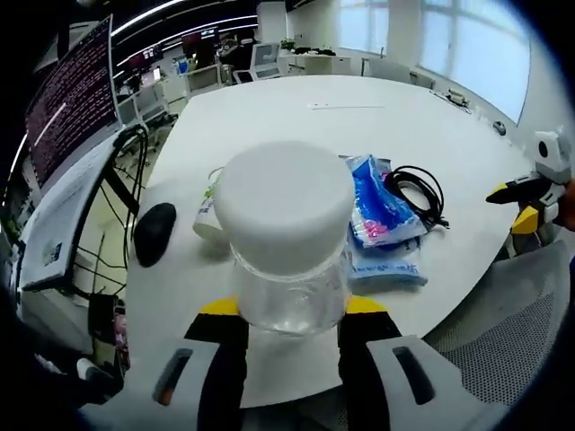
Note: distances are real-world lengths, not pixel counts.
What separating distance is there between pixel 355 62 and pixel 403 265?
382.6cm

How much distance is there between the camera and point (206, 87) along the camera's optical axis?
1775 millimetres

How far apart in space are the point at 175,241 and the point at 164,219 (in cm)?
3.7

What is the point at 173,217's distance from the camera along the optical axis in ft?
0.807

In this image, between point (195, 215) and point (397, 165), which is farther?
point (397, 165)

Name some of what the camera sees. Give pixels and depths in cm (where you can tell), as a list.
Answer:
- white lid [286, 200]
- clear jar [288, 293]
- black mouse [155, 233]: 21.3 cm
- paper cup [207, 219]: 18.6 cm
- mesh chair [502, 358]
- thin white strip [340, 106]: 51.8 cm

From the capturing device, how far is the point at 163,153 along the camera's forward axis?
39.6 centimetres

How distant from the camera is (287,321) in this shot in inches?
2.91

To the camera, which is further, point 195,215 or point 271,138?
point 271,138

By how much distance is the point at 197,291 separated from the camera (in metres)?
0.187

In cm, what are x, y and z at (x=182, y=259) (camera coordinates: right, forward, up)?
(-14.3, 21.1, -6.0)

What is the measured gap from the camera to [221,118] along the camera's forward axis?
1.616ft

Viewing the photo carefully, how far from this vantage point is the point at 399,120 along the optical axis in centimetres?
47.1

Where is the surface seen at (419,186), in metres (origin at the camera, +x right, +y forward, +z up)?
(0.217, 0.272, 0.047)

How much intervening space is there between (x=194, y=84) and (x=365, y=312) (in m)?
2.631

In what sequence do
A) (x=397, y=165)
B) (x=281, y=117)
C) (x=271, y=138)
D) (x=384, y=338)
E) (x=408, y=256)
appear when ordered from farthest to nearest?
(x=281, y=117) → (x=271, y=138) → (x=397, y=165) → (x=408, y=256) → (x=384, y=338)

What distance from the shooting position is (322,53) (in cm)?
249.8

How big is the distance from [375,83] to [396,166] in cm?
88.0
